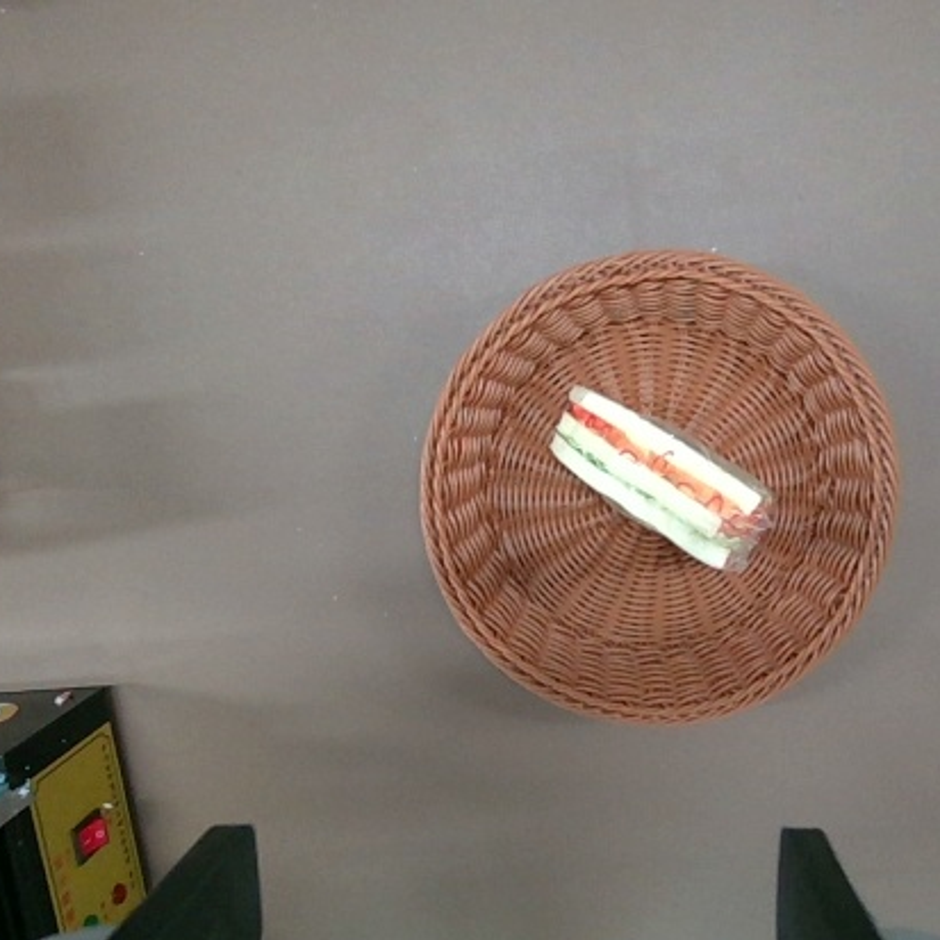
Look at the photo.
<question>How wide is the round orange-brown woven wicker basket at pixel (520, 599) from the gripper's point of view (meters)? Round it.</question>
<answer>0.29 m</answer>
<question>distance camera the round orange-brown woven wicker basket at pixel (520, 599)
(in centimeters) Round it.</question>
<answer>60 cm</answer>
